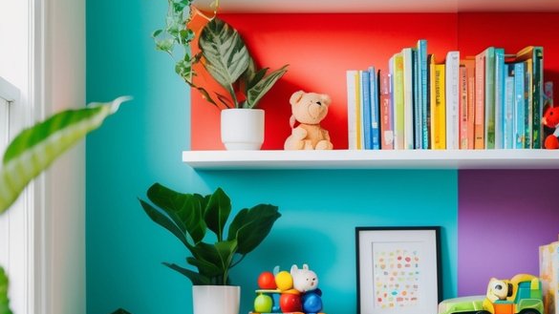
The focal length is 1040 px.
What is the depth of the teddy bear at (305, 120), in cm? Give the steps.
Edge pixels: (307, 92), (307, 150)
True size: about 16.2 cm
Size in the image = 150 - 92 = 58 px
Depth = focal length * true size / size in the image = 1040 * 16.2 / 58 = 290.5 cm
